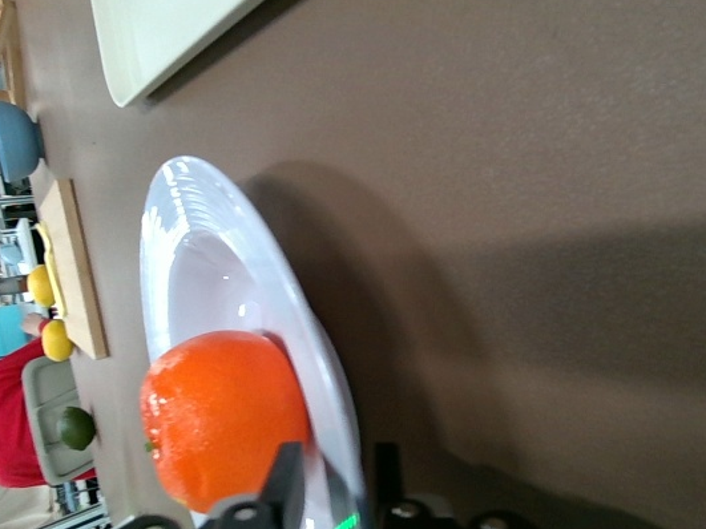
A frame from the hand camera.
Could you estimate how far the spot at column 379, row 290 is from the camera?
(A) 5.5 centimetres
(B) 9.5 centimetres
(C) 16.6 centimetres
C
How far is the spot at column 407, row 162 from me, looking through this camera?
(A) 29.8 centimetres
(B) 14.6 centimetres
B
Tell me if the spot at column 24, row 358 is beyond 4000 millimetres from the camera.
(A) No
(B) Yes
A
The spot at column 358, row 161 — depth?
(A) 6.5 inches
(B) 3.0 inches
A
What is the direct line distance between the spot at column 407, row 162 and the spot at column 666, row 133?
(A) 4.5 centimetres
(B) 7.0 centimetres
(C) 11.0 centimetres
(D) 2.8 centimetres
B
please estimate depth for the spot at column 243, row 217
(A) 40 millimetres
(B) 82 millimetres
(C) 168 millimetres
C
